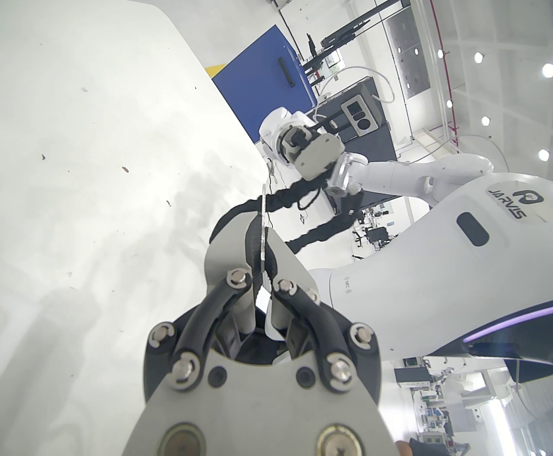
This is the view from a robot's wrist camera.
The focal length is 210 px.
Quick one: pixel (274, 204) nearer the lens than pixel (211, 61)? Reply YES or NO.
YES
Which of pixel (139, 91) and pixel (58, 388) is the camera farther from? Answer in a sentence.
Comparing pixel (58, 388) and pixel (139, 91), the more distant object is pixel (139, 91).
distance camera pixel (400, 78)
Answer in a sentence.
Relative to the camera, pixel (400, 78) sits at a depth of 462.1 centimeters.
How much distance separates the camera from pixel (327, 30)? Tell me briefly.
The image puts pixel (327, 30) at a depth of 443.3 centimeters.
distance camera pixel (140, 116)
Tell me briefly.
Pixel (140, 116) appears at a camera distance of 37.0 centimeters.
